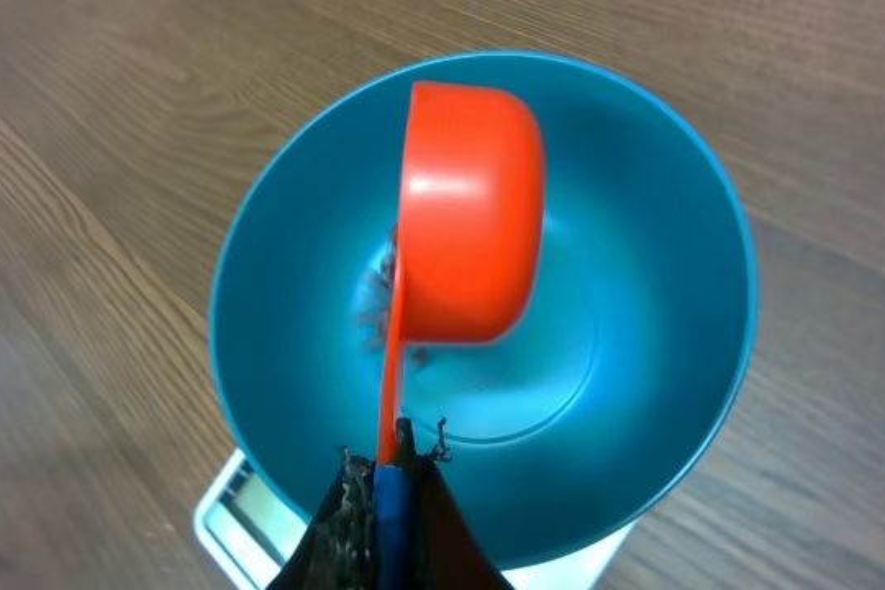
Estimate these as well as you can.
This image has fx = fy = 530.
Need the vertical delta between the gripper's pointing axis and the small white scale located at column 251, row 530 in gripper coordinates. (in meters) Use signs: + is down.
0.127

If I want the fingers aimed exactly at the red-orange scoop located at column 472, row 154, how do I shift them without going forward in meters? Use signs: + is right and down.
(0.013, -0.053)

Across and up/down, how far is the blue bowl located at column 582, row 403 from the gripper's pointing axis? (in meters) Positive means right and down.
(0.065, 0.048)

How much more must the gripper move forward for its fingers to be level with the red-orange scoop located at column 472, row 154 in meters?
0.033

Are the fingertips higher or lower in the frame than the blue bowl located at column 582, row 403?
lower

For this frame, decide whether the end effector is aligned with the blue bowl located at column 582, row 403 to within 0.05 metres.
no

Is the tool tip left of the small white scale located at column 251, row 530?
no

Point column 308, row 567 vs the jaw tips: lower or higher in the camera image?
lower

